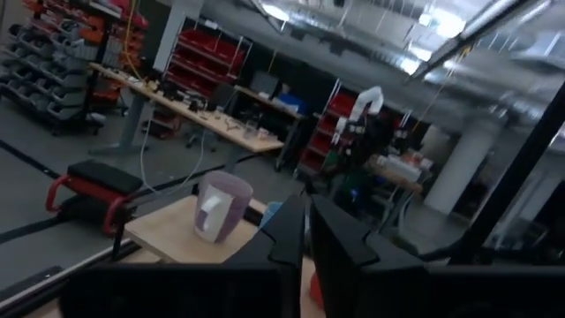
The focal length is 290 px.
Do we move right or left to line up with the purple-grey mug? left
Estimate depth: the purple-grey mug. approx. 449 millimeters
